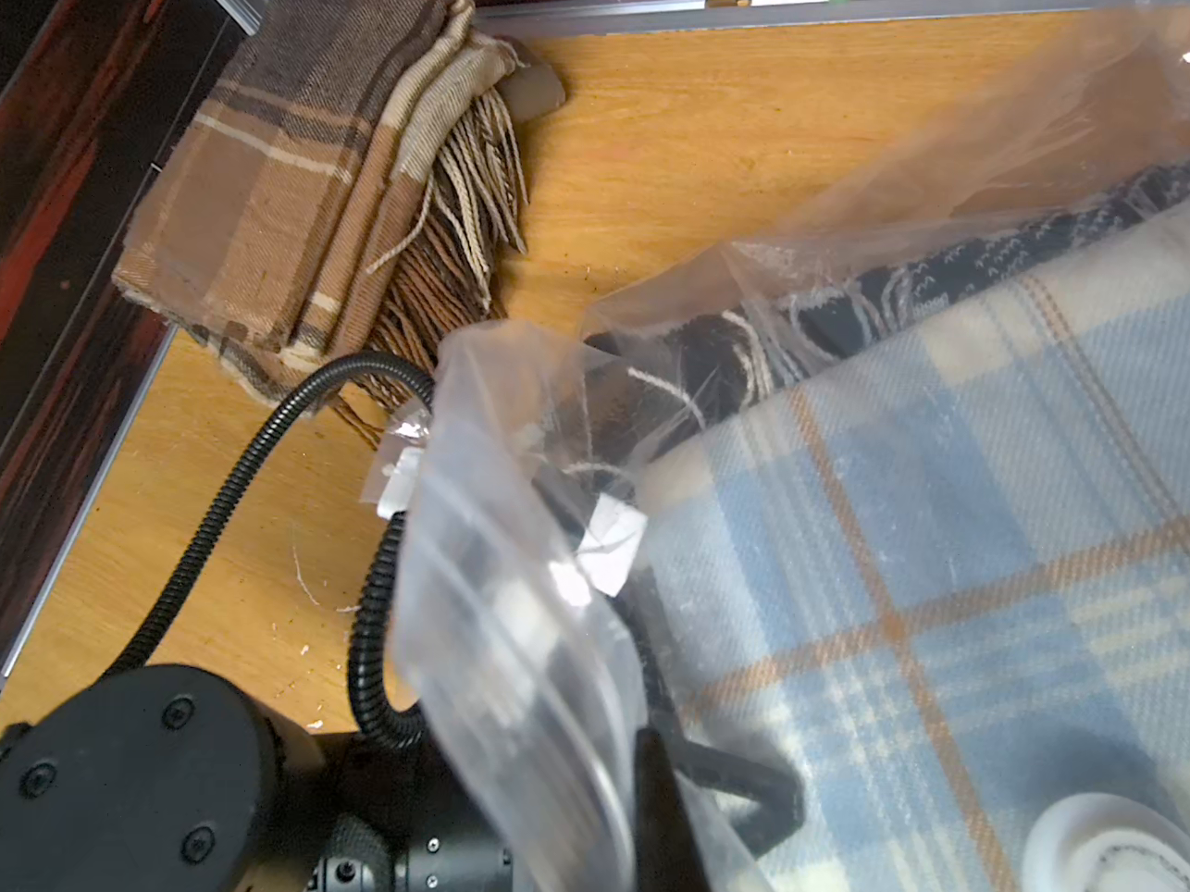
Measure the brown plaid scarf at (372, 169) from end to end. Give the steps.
Real size ≈ 26.8 cm
Endpoints: (238, 378), (472, 14)
Apparent size = √((472 - 238)² + (378 - 14)²) = 433 px
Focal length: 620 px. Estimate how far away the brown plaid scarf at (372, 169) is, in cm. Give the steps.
Distance from the camera = focal length · real size / apparent size = 620 · 26.8 / 433 = 38.4 cm
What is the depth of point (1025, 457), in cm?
21.7
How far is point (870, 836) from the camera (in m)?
0.202
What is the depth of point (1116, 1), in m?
0.364
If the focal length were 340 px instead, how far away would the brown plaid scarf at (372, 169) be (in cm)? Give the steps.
Distance from the camera = focal length · real size / apparent size = 340 · 26.8 / 433 = 21.0 cm
